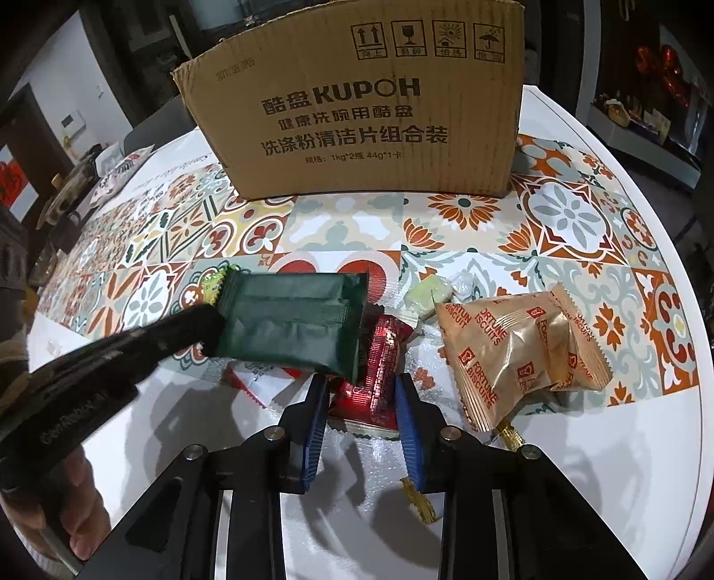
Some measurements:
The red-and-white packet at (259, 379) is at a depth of 14.5 cm.
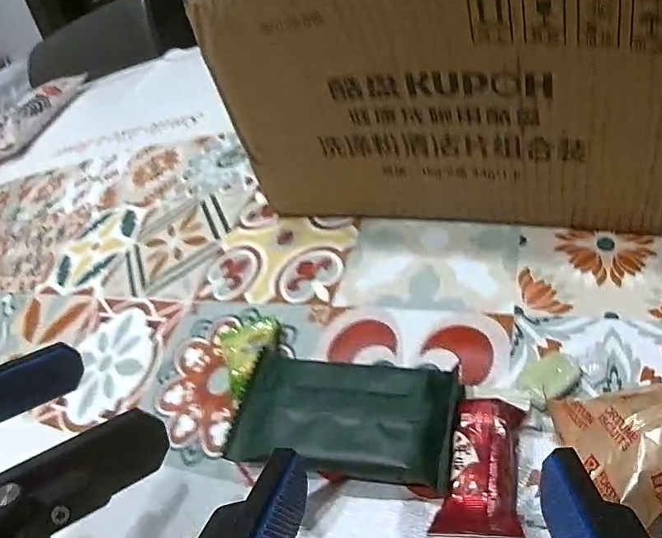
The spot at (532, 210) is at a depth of 24.8 cm.
